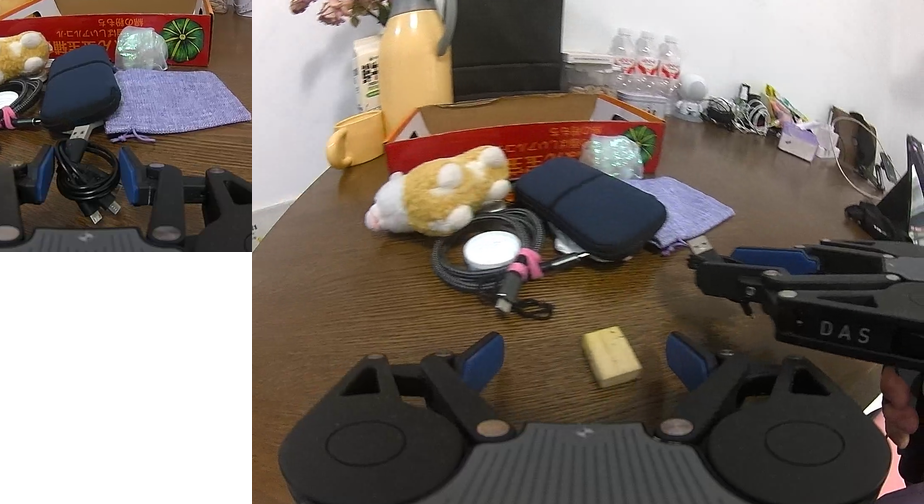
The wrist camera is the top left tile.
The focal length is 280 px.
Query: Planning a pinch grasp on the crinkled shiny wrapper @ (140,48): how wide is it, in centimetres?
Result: Somewhere near 5.9 cm.
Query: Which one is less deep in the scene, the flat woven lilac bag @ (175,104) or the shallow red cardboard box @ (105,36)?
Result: The flat woven lilac bag is closer to the camera.
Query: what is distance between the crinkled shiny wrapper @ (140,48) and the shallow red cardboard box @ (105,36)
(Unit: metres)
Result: About 0.077 m apart.
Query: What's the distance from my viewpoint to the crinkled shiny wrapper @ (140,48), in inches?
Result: Roughly 11.8 in from the viewpoint.
